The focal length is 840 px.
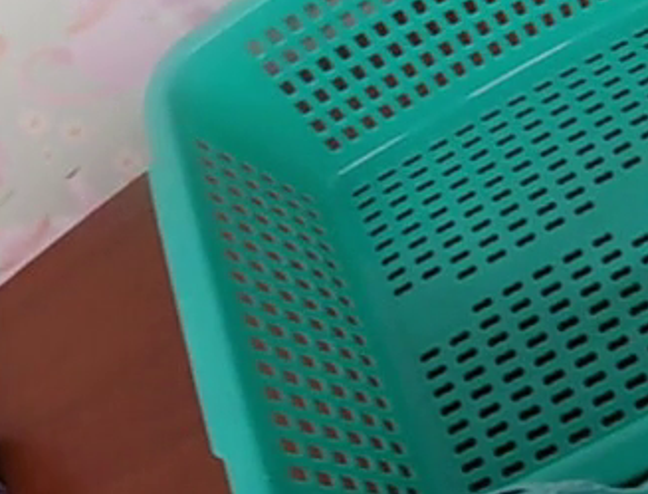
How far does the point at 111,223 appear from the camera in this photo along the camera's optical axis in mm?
510

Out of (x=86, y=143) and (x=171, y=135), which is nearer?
(x=171, y=135)

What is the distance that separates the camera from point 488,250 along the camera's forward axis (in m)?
0.370

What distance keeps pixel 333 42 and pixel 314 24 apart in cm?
1.4

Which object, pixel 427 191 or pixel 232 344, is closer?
pixel 232 344

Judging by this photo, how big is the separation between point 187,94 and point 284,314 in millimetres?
117

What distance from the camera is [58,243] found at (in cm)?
52.8

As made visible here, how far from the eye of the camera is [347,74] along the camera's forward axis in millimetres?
394

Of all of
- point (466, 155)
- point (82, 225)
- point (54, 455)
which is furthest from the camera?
point (82, 225)

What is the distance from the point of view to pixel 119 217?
0.508m

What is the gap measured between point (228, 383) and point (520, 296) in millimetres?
141

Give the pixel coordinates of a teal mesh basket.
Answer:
[621, 167]

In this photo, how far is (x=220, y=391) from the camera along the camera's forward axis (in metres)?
0.277

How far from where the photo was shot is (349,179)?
1.394 feet

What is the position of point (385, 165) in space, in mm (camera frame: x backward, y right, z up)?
(-420, 31, 41)

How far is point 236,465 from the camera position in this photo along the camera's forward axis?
261 mm

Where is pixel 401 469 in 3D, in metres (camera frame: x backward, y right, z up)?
(-0.327, 0.031, -0.088)

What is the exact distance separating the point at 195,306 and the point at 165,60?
13.8 centimetres
